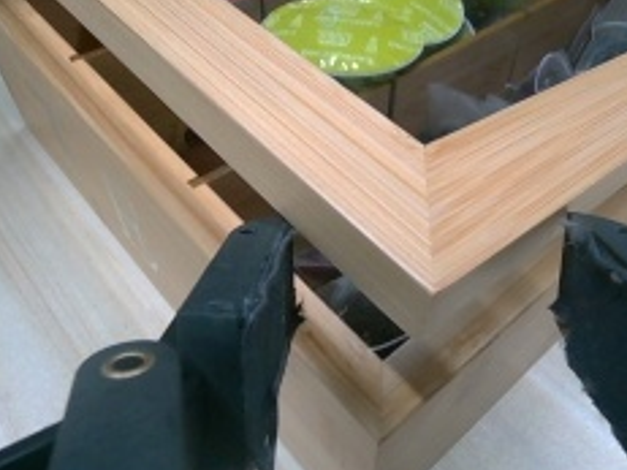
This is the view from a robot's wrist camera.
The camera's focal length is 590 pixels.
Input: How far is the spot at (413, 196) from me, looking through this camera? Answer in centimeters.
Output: About 9 cm.
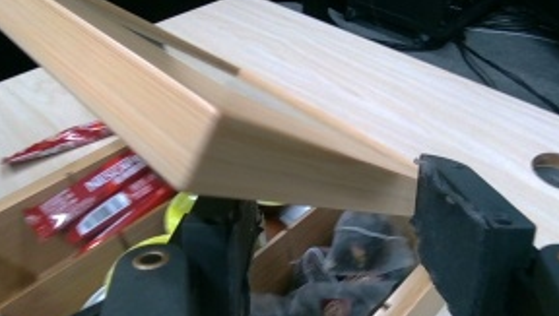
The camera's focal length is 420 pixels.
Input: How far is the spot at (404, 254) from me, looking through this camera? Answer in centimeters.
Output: About 24 cm.
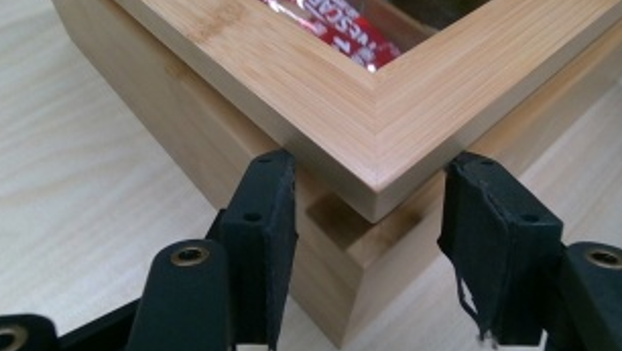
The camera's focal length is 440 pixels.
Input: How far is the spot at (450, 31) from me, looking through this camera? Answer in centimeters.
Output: About 10 cm.
